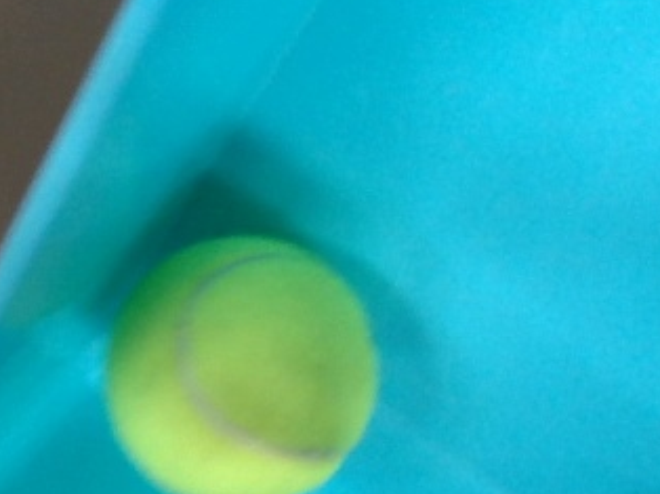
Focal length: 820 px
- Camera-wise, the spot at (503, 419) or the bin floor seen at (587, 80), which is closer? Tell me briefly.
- The bin floor seen at (587, 80) is nearer the lens.
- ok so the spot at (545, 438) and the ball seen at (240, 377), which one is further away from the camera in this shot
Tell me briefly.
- That's the spot at (545, 438).
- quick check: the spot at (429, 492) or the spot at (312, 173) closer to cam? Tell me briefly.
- The spot at (312, 173) is the nearer one.
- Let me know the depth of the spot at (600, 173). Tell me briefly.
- Maybe 20.3 centimeters.
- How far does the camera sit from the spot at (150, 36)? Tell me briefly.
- About 10.6 centimeters from the camera.
